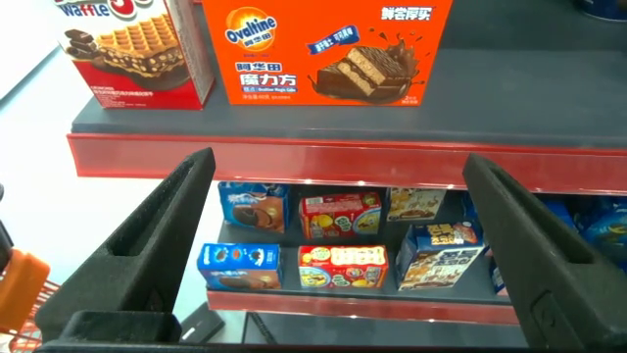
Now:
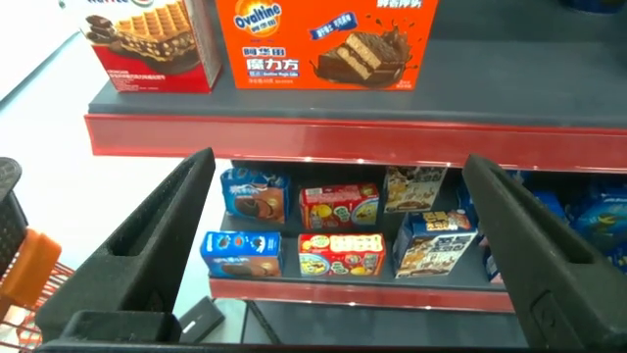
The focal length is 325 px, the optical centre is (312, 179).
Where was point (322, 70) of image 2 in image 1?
[322, 85]
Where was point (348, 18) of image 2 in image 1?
[349, 31]
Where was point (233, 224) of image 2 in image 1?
[231, 233]
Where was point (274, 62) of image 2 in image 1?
[270, 77]
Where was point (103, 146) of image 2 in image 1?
[88, 167]
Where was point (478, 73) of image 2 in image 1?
[488, 85]
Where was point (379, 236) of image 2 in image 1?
[382, 248]
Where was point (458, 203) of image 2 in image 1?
[463, 214]
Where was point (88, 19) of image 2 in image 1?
[67, 33]
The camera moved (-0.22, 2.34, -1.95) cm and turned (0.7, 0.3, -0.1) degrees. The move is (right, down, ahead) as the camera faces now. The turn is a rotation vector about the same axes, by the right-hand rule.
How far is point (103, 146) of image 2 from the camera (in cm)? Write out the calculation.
In image 1: (88, 167)
Lens distortion: small
Corrected for the turn = (88, 167) rotated by (-0.7, -0.3, 0.1) degrees = (86, 171)
Parallax in y = 171 − 146 = 25 px
Pixels from centre = 171 − 179 = -8 px
Depth = (focal length × move down − pixels from centre × move ahead) / parallax = (325 × 2.34 − (-8) × (-1.95)) / 25 = (760.5 − 15.6) / 25 = 744.9 / 25 = 29.8 cm
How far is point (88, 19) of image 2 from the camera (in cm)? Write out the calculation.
In image 1: (67, 33)
Lens distortion: small
Corrected for the turn = (67, 33) rotated by (-0.7, -0.3, 0.1) degrees = (66, 37)
Parallax in x = 66 − 88 = -22 px
Pixels from centre = 66 − 312 = -246 px
Depth = (focal length × move right − pixels from centre × move ahead) / parallax = (325 × (-0.22) − (-246) × (-1.95)) / (-22) = (-71.5 − 479.7) / (-22) = -551.2 / (-22) = 25.1 cm
